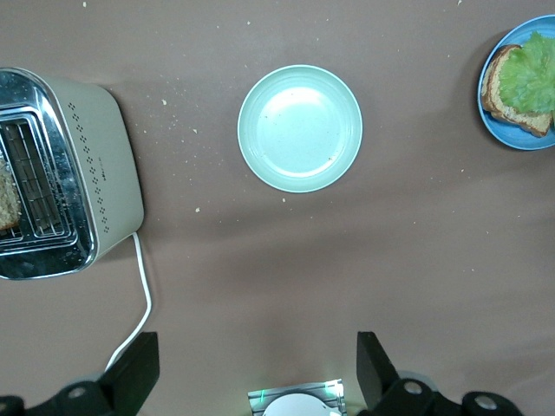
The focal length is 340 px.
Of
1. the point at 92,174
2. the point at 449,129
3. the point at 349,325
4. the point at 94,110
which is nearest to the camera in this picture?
the point at 92,174

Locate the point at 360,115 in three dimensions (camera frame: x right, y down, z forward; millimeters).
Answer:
(126, -151, 528)

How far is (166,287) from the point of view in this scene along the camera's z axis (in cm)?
62.0

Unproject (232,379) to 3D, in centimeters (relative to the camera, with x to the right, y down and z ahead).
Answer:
(-9.6, 33.8, 67.3)

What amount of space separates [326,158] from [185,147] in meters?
0.236

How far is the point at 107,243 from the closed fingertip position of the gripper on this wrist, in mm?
356

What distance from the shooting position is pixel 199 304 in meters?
0.630

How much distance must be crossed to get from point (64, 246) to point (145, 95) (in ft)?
0.876

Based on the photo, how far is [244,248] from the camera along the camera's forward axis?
60.4 centimetres

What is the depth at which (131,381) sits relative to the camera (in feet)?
0.402

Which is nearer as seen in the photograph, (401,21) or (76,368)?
(401,21)

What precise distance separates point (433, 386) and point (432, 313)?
169mm

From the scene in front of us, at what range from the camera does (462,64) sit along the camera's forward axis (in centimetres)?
53.4

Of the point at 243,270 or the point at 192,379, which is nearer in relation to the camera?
the point at 243,270

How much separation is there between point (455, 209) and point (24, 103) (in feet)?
2.110

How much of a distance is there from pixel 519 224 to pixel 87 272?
790mm

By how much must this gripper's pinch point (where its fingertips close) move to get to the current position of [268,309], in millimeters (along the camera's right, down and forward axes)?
(-12, 124, 471)

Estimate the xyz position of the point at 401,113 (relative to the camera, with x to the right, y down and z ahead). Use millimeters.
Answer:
(199, -161, 550)

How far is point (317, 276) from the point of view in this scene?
0.620 m

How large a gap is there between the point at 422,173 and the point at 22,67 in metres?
0.672

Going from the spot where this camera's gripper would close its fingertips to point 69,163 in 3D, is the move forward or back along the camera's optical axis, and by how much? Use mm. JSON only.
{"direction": "forward", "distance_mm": 222}

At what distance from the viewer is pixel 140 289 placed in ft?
2.033

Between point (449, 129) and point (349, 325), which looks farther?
point (349, 325)

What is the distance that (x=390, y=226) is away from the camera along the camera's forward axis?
0.598 m

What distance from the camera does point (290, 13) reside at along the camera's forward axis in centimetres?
51.0

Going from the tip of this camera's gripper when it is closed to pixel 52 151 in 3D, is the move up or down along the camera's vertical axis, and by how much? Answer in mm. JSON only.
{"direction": "up", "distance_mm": 131}

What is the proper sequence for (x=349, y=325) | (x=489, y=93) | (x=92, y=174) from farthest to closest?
(x=349, y=325), (x=489, y=93), (x=92, y=174)
